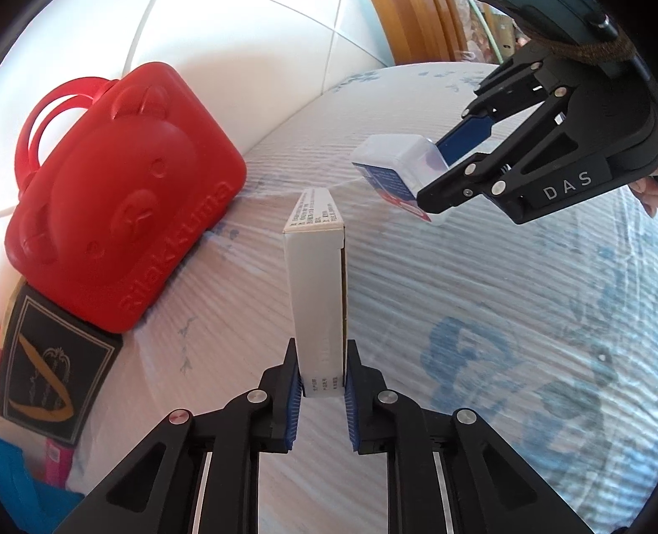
**Which is the far one, the spot at (470, 320) or the flat white medicine box seen at (317, 286)?**
The farther one is the spot at (470, 320).

**Which is the far one, the spot at (182, 455) or the spot at (239, 361)?**
The farther one is the spot at (239, 361).

**Which is the far one, the spot at (467, 294) or the spot at (236, 71)?**
The farther one is the spot at (236, 71).

**Which is the far one, the spot at (497, 152) or the spot at (161, 418)?**
The farther one is the spot at (161, 418).

